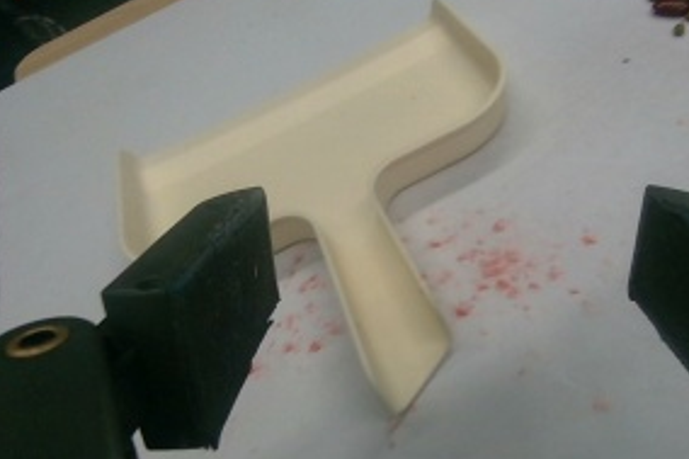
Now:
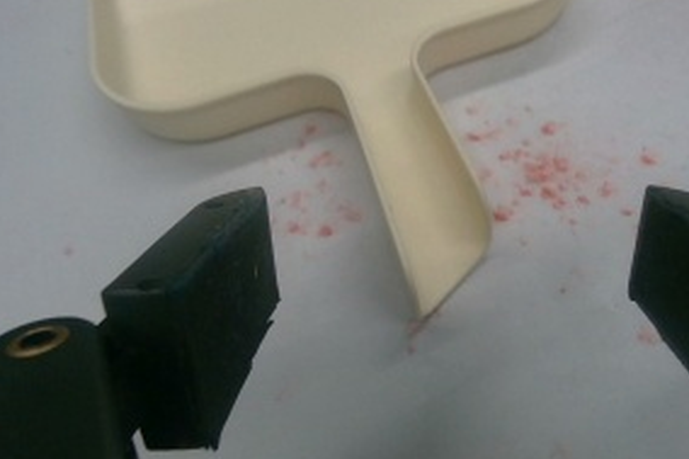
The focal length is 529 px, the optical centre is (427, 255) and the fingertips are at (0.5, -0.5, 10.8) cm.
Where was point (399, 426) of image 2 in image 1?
out of view
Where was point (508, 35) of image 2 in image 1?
[457, 149]
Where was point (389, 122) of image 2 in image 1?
[362, 242]
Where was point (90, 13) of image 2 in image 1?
[118, 194]
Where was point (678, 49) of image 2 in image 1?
[608, 135]
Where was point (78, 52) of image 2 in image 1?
[112, 224]
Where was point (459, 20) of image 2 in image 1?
[407, 149]
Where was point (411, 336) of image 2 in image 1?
[391, 432]
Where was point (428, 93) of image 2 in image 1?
[382, 215]
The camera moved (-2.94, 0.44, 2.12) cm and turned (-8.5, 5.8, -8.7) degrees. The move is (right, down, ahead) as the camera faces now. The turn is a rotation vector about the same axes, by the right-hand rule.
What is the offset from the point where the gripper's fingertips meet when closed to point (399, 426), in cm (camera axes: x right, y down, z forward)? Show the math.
In image 1: out of view, so can't triangulate
Estimated depth ≈ 13.4 cm
Right of the camera = (x - centre x) × depth / focal length = (399 - 427) × 13.4 / 529 = -0.7 cm
Down from the camera = (y - centre y) × depth / focal length = (426 - 255) × 13.4 / 529 = 4.3 cm
Offset = (right, down, depth) - fingertips = (-0.7, 4.3, 13.4) - (0.5, -0.5, 10.8) = (-1.2, 4.8, 2.6) cm
Between the fingers? no
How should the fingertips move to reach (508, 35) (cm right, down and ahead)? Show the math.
In image 1: (457, 149)
Lens distortion: small
Without the rotation = (457, 149) rotated by (8.5, -5.8, 8.7) degrees = (426, 67)
Shift in x = 426 - 508 = -82 px
Pixels from centre = 426 - 427 = -1 px
Depth = (focal length × move right - pixels from centre × move ahead) / shift = (529 × (-2.94) - (-1) × 2.12) / (-82) = (-1555.26 - (-2.12)) / (-82) = -1553.14 / (-82) = 18.9 cm
Right of the camera = (x - centre x) × depth / focal length = (508 - 427) × 18.9 / 529 = 2.9 cm
Down from the camera = (y - centre y) × depth / focal length = (35 - 255) × 18.9 / 529 = -7.9 cm
Offset = (right, down, depth) - fingertips = (2.9, -7.9, 18.9) - (0.5, -0.5, 10.8) = (2.4, -7.4, 8.1) cm
Between the fingers? no
